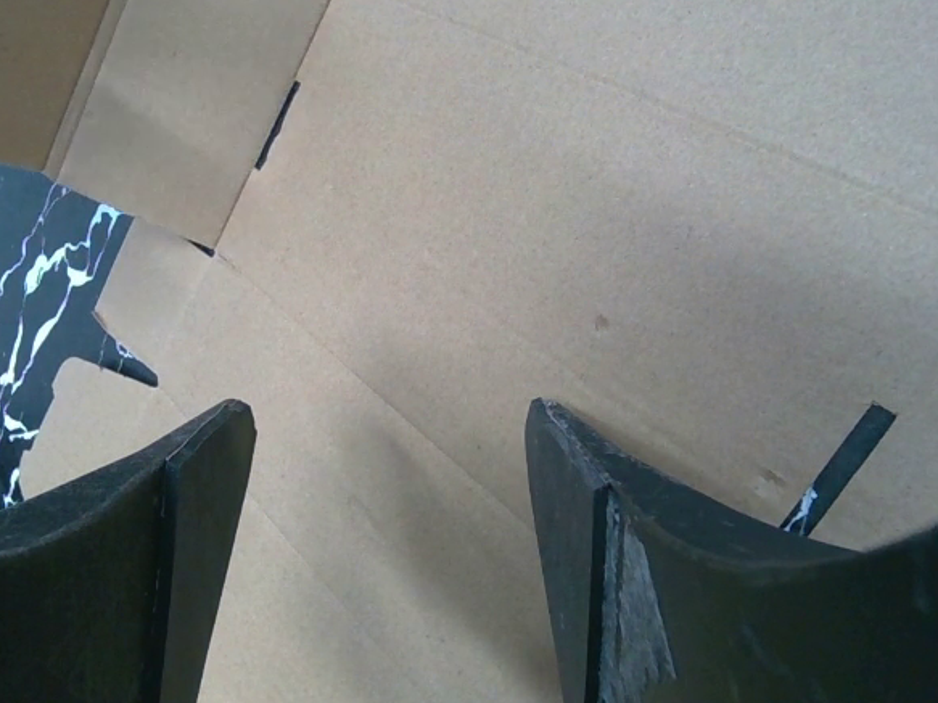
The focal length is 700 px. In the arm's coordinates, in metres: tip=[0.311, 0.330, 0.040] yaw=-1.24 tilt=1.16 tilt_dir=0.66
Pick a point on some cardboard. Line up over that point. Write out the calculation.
Cardboard: pixel (654, 177)
Spot straight below the gripper: (447, 420)
Gap right in the picture ≈ 0.054 m
Gap up in the picture ≈ 0.049 m
Picture right, in the arm's axes = (cos(yaw), sin(yaw)) = (cos(-1.24), sin(-1.24)) = (0.325, -0.946)
Picture up, in the arm's axes = (-sin(yaw), cos(yaw)) = (0.946, 0.325)
Move = gap right · picture right + gap up · picture up = 0.054 · (0.325, -0.946) + 0.049 · (0.946, 0.325) = (0.064, -0.035) m
New position = tip + move = (0.311, 0.330) + (0.064, -0.035) = (0.375, 0.295) m
Length of the move = √(0.064² + (-0.035)²) = 0.073 m
Lined up before moving (within 0.02 m)? 0.073 ≥ 0.02, so no
